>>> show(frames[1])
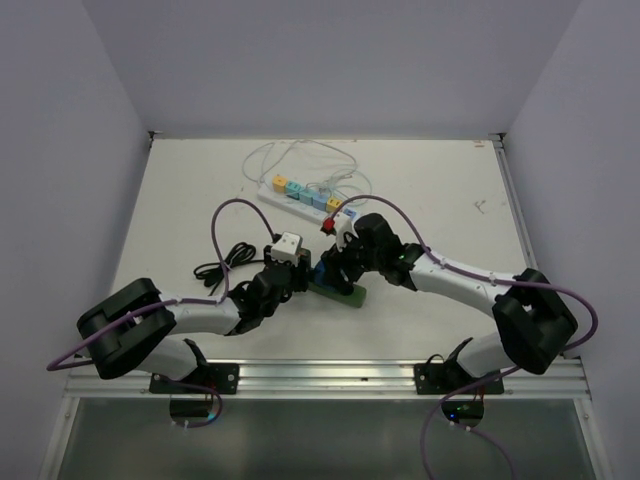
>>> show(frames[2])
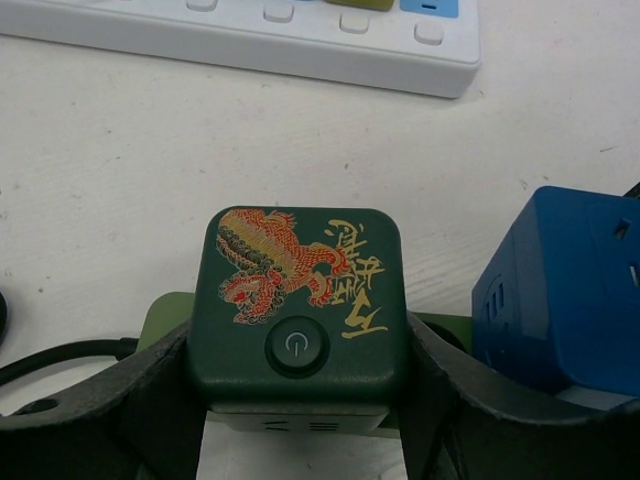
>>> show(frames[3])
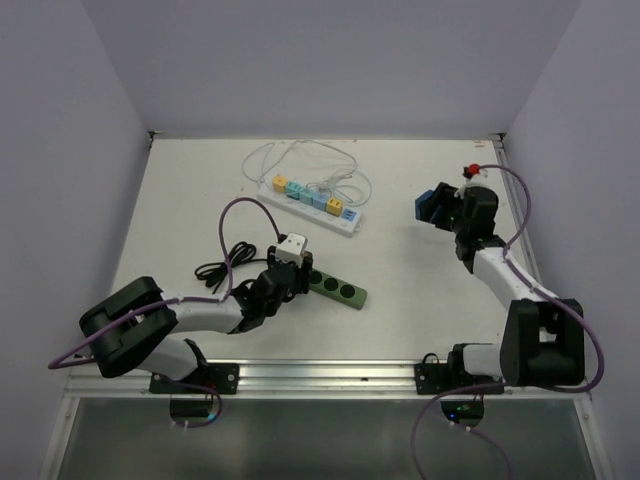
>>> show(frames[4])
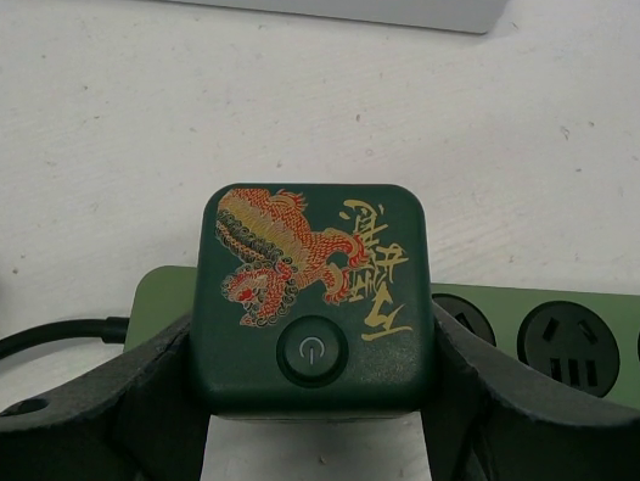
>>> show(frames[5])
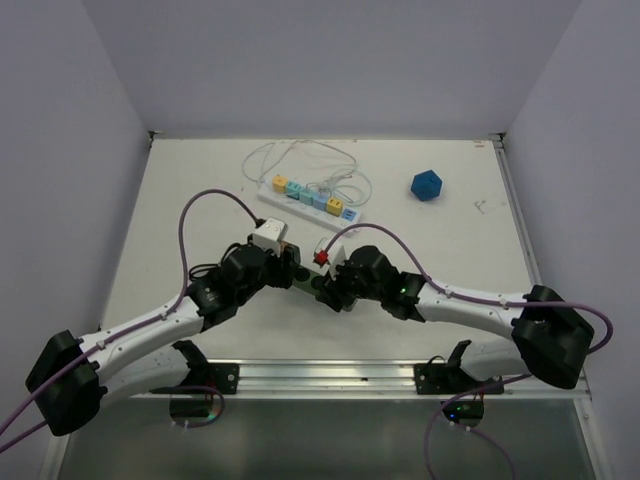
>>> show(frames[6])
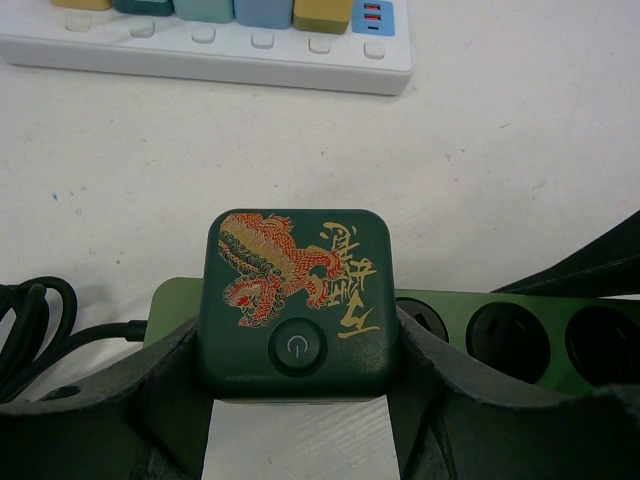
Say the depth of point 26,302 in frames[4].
19.9 centimeters
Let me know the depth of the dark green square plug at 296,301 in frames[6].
10.9 centimeters
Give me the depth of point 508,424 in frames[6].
5.0 centimeters
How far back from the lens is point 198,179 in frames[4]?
21.4 centimeters
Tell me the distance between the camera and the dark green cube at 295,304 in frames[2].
11.0 centimeters
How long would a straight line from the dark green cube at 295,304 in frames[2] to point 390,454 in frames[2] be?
11.3 centimeters
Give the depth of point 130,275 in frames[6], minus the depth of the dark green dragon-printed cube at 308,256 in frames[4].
13.9 centimeters
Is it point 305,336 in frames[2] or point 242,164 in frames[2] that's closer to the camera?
point 305,336 in frames[2]
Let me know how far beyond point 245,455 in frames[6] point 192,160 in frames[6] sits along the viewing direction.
4.4 centimeters
